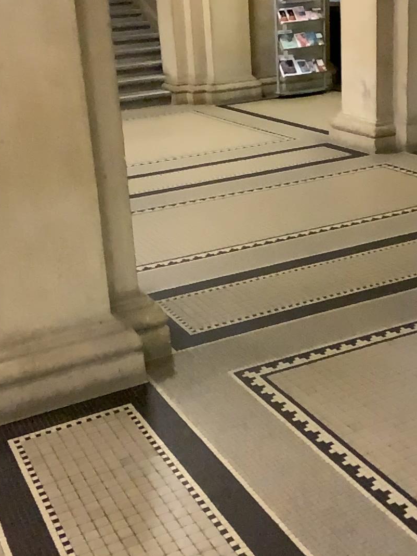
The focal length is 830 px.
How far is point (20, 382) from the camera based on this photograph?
3.21 m

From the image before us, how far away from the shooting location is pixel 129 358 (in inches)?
132

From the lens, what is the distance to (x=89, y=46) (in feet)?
9.85

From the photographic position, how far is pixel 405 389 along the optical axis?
125 inches

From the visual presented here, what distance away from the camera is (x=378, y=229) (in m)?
4.94

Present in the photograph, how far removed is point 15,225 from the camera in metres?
3.11

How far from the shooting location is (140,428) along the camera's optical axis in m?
3.08

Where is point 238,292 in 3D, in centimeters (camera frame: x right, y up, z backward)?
(15, -7, -423)

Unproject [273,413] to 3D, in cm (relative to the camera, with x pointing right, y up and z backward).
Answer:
(24, -50, -311)

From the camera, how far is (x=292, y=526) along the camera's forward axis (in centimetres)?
248

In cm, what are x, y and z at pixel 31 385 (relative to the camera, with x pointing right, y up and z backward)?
(-68, -41, -322)

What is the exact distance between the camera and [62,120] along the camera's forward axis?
3055 millimetres
